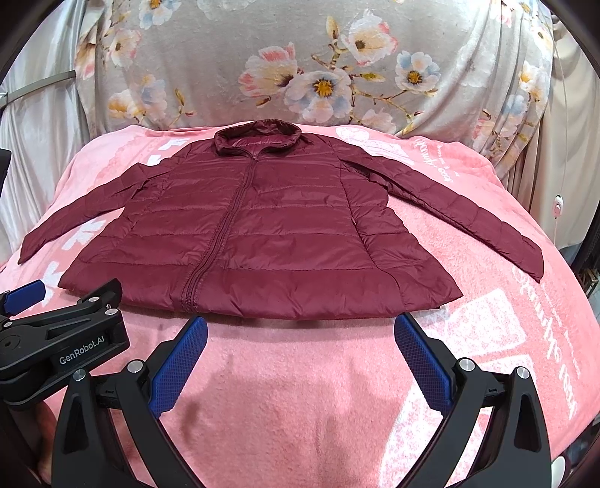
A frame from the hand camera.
**Question:** between the spot at x=404, y=183 and the spot at x=341, y=220 which is further from camera
**Answer:** the spot at x=404, y=183

**Question:** Camera-to-spot at x=456, y=208 range? Roughly is fine. Don't use digits.
**Answer:** forty centimetres

**Question:** How far is the spot at x=253, y=306 from me, looking through this camera? Roughly is fine. Don't use digits.
**Answer:** twenty centimetres

**Question:** From the spot at x=456, y=208, how far is the spot at x=404, y=183? Roughly is fine. Don't use digits.
**Answer:** thirteen centimetres

**Question:** Give the depth of the spot at x=265, y=254 relative to the camera. Roughly is fine. Don't use digits.
**Answer:** twenty-six centimetres

**Question:** the depth at the spot at x=398, y=257? Roughly is fine. Don't use digits.
**Answer:** twenty-seven centimetres

